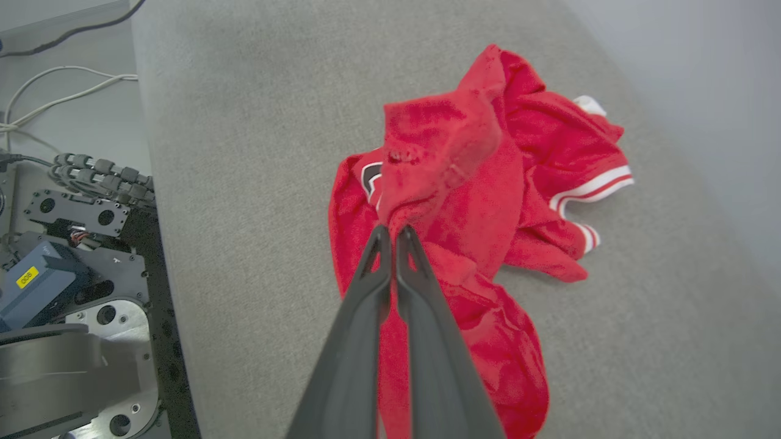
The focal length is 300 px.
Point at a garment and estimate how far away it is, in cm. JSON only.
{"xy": [554, 163], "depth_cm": 24.1}
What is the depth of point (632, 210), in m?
0.258
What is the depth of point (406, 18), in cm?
31.0
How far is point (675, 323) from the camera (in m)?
0.227
